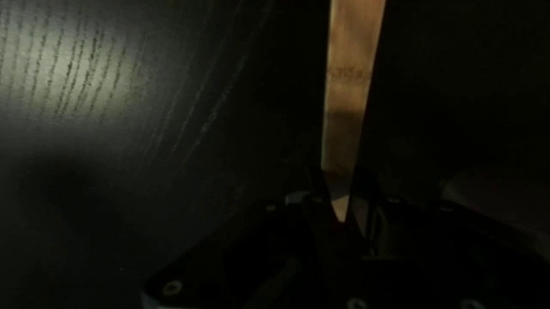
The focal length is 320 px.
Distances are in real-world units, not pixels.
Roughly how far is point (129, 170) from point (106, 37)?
90 mm

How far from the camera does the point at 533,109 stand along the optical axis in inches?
8.51

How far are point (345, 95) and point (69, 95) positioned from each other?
0.17m

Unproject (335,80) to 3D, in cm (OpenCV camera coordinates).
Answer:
(2.5, -3.3, 13.7)

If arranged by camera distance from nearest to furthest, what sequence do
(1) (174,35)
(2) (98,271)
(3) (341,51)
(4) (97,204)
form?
1. (3) (341,51)
2. (1) (174,35)
3. (4) (97,204)
4. (2) (98,271)

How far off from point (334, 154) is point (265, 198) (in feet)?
0.32

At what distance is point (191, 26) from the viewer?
0.597ft

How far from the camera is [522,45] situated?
7.71 inches

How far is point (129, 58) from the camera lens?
0.19 meters

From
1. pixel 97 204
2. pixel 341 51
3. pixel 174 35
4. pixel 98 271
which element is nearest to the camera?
pixel 341 51

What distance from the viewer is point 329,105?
145 mm

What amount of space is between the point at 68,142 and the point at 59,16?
0.262 feet

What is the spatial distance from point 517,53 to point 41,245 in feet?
1.22

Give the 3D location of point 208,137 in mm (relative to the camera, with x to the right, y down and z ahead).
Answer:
(-47, -12, 216)

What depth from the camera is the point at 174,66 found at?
0.19 meters

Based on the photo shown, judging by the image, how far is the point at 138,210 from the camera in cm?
24.2

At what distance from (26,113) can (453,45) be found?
0.889 ft

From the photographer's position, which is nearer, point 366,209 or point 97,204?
point 366,209

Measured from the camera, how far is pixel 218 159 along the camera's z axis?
224mm

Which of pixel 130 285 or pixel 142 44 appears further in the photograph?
pixel 130 285

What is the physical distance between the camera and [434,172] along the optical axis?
0.24 meters

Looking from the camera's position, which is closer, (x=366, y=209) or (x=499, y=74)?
(x=366, y=209)

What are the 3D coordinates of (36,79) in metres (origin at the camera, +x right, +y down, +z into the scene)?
(-0.146, -0.046, 0.192)
